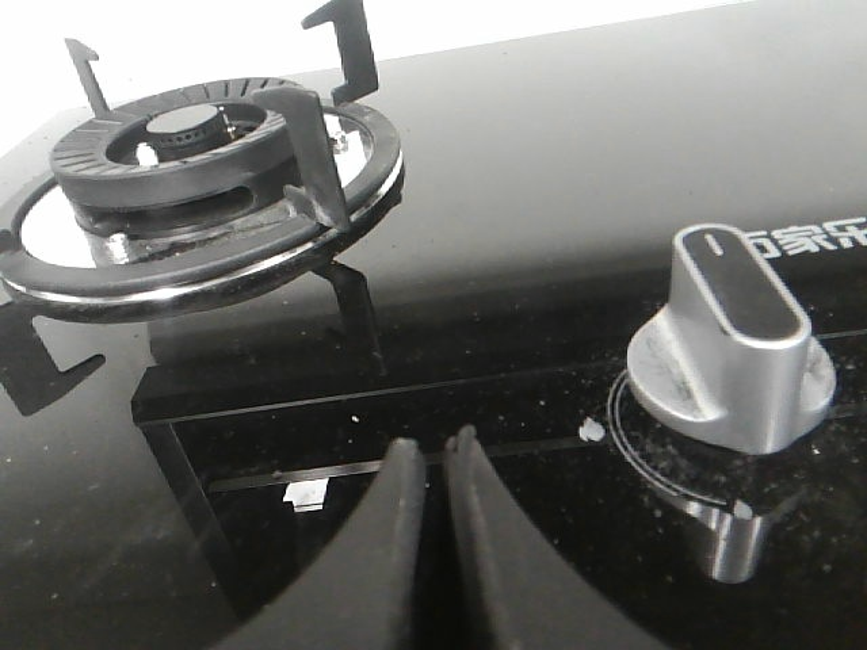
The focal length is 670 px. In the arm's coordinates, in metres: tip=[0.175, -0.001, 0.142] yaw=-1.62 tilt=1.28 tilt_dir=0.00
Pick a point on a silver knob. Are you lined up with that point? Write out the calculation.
Silver knob: pixel (729, 369)
Spot straight below the gripper: (453, 595)
Offset right in the image ≈ 0.060 m
Offset up in the image ≈ 0.027 m
Image right, in the arm's axes = (cos(yaw), sin(yaw)) = (cos(-1.62), sin(-1.62)) = (-0.049, -0.999)
Image up, in the arm's axes = (-sin(yaw), cos(yaw)) = (0.999, -0.049)
Move = offset right × image right + offset up × image up = 0.060 × (-0.049, -0.999) + 0.027 × (0.999, -0.049) = (0.024, -0.061) m
New position = tip + move = (0.175, -0.001) + (0.024, -0.061) = (0.199, -0.062) m
Distance to move = √(0.024² + (-0.061)²) = 0.066 m
Lined up (within 0.02 m)? 0.066 ≥ 0.02, so no
